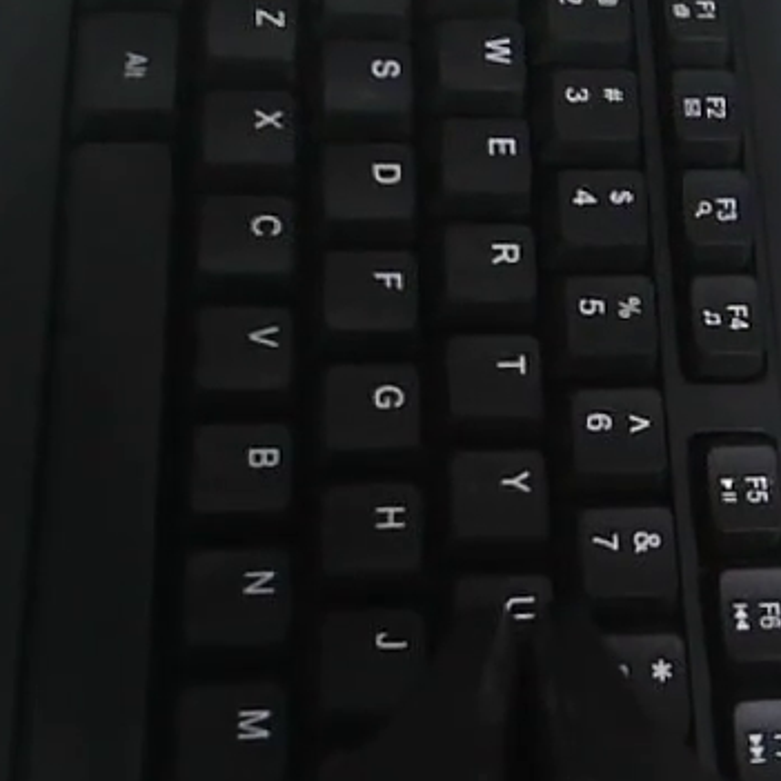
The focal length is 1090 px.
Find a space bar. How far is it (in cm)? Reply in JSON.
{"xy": [92, 613], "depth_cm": 15.5}
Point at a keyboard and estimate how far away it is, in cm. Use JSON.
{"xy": [383, 294], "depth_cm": 17.1}
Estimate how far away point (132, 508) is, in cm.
15.9
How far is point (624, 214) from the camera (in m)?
0.179
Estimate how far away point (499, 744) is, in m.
0.086
